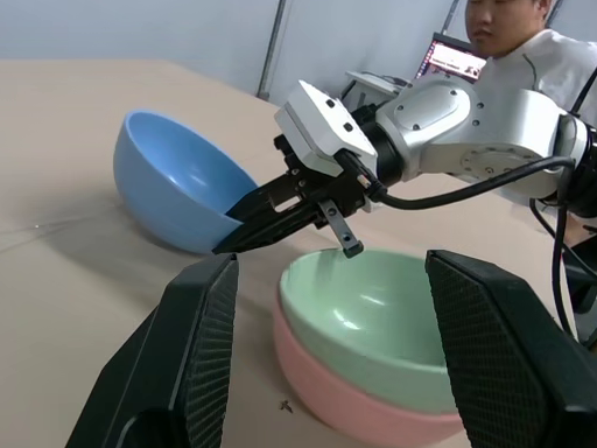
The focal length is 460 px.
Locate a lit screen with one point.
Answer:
(448, 58)

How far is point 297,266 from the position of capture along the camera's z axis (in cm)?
27.1

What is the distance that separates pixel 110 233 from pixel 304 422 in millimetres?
195

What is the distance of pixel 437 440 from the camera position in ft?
0.720

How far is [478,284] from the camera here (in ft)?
0.254

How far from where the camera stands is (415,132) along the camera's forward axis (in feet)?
0.968

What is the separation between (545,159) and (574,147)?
0.080 feet

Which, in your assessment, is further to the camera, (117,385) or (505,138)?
(505,138)

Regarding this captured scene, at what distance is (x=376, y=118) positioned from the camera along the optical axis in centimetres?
30.3

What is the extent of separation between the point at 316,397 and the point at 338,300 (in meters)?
0.084

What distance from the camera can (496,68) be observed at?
39.15 inches

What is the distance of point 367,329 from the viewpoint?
29.8 cm

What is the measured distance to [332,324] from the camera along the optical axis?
0.292m

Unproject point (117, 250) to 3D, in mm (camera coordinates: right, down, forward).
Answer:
(-126, 18, 317)

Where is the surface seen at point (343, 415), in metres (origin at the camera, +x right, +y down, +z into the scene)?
(0.022, 0.092, 0.220)

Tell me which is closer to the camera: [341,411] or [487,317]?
[487,317]

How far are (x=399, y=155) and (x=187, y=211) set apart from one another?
0.141m
